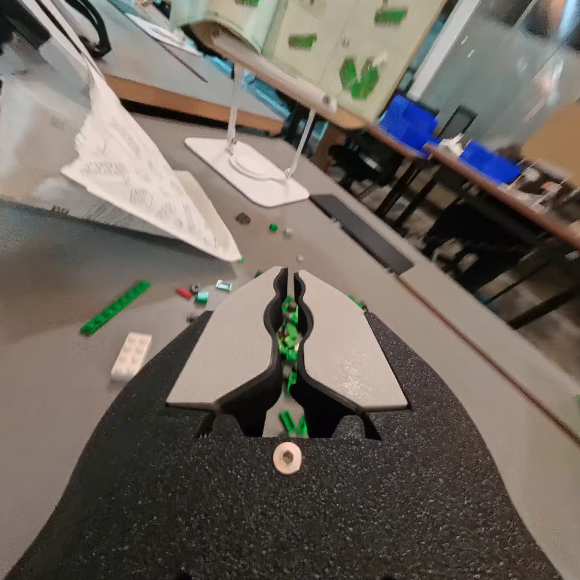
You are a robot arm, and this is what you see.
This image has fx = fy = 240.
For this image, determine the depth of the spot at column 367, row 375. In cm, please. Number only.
7
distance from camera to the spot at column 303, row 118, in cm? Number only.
231
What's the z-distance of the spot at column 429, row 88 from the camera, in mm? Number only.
3039
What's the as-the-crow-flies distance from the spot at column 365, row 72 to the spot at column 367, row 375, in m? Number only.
0.44
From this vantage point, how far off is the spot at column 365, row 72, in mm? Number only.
347
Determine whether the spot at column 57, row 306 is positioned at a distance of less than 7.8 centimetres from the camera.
No
